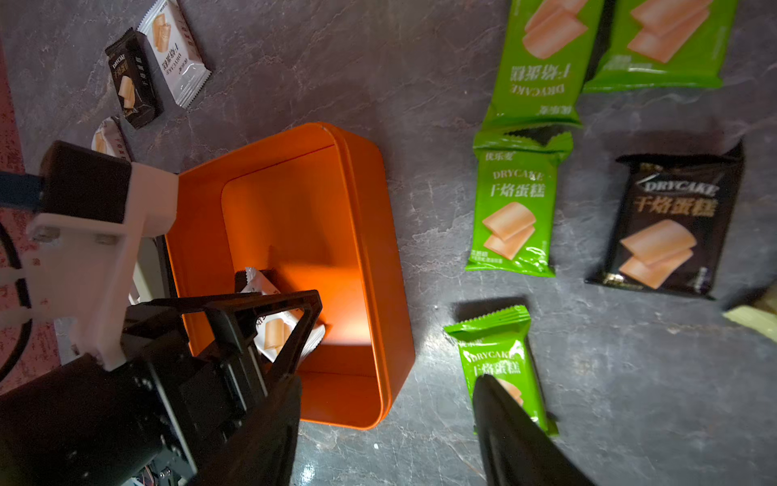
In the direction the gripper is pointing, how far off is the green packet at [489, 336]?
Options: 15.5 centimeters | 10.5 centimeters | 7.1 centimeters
7.1 centimeters
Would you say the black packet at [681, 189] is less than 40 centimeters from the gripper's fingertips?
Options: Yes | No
Yes
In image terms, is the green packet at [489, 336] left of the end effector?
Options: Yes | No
No
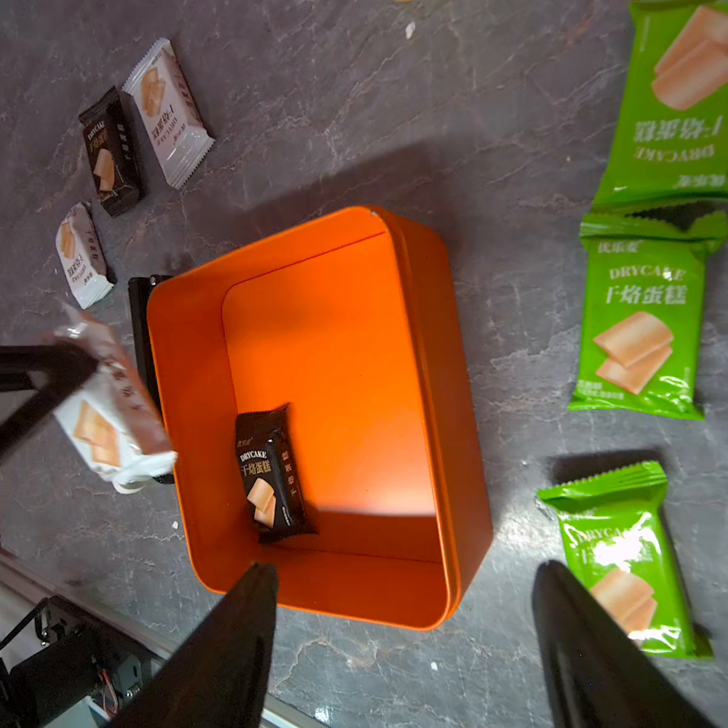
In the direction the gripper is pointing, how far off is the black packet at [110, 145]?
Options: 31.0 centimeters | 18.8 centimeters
31.0 centimeters
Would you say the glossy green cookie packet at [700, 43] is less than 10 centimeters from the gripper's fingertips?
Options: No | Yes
No
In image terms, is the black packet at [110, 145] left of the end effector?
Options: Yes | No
Yes
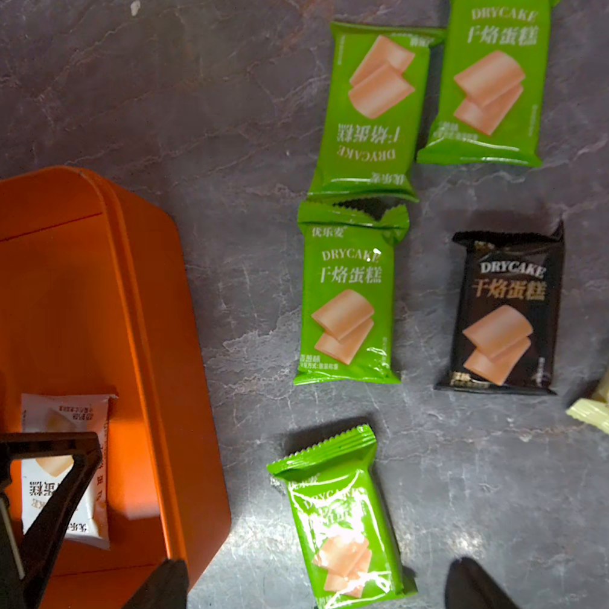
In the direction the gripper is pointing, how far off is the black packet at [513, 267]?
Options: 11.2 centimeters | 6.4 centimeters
11.2 centimeters
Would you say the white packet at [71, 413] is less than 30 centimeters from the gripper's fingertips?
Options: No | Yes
Yes
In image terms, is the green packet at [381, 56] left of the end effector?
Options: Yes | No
No
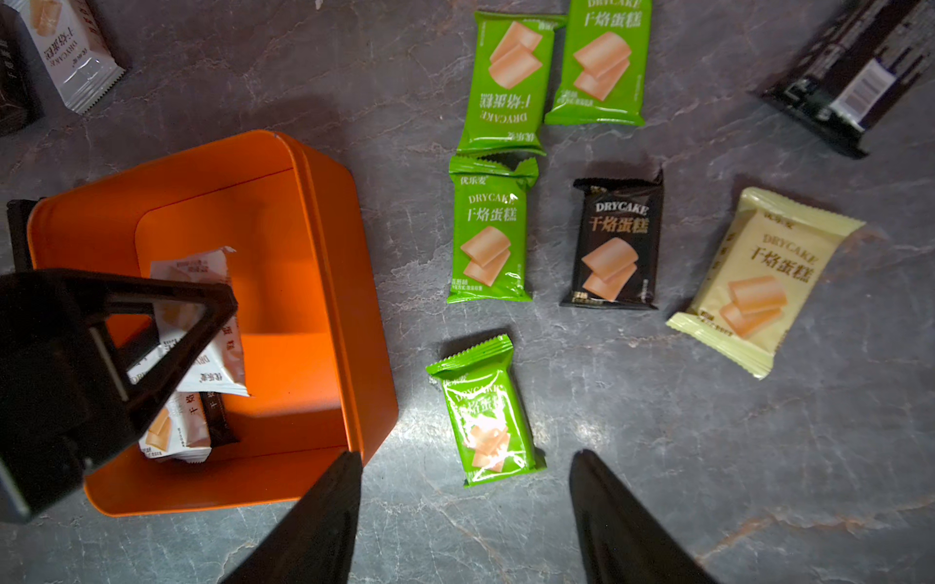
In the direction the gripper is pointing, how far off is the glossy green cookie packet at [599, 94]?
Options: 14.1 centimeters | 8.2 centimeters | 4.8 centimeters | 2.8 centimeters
14.1 centimeters
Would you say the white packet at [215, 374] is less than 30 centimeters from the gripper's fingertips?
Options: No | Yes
Yes
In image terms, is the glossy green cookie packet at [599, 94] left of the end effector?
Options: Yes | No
No
